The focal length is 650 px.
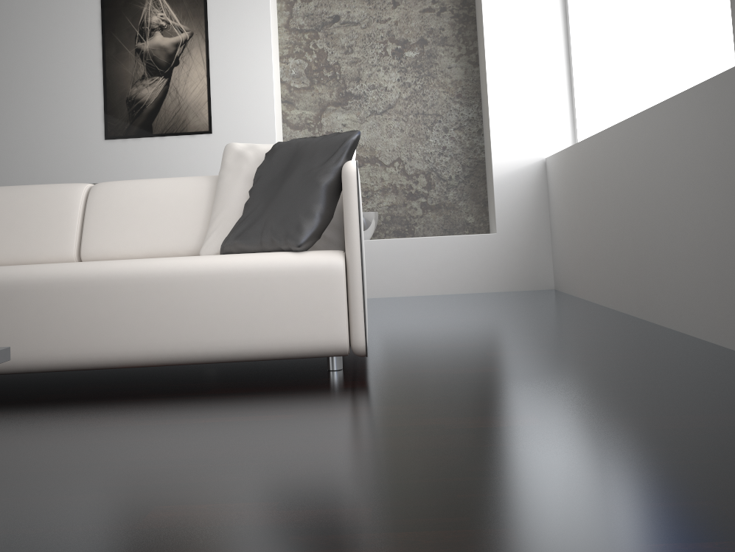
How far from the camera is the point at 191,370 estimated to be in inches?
87.6

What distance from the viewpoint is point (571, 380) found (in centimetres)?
181

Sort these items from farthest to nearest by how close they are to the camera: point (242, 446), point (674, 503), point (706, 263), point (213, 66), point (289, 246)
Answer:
point (213, 66)
point (706, 263)
point (289, 246)
point (242, 446)
point (674, 503)

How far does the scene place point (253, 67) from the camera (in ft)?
14.1

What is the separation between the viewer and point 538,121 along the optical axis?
4.26 meters

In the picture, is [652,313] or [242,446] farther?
[652,313]

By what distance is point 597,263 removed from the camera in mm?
3382

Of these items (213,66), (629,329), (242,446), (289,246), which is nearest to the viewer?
(242,446)

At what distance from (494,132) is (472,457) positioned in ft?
11.0

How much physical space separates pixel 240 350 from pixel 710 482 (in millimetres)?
1307

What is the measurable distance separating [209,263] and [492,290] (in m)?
2.70

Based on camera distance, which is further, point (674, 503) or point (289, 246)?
point (289, 246)

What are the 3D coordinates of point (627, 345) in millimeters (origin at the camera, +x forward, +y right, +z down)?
(2277, 893, 233)

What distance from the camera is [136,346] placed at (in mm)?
1994

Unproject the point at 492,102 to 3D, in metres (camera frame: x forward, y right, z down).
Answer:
(4.27, 0.84, -1.16)

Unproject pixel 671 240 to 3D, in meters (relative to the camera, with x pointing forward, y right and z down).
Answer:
(2.46, 1.15, -0.13)

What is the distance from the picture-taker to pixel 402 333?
2.80 m

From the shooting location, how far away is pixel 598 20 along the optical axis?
166 inches

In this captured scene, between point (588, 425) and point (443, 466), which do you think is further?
point (588, 425)

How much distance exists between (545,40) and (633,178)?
1857 millimetres

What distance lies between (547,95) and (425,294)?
1567 millimetres

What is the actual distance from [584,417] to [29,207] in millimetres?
2217

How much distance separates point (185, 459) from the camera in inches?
52.5
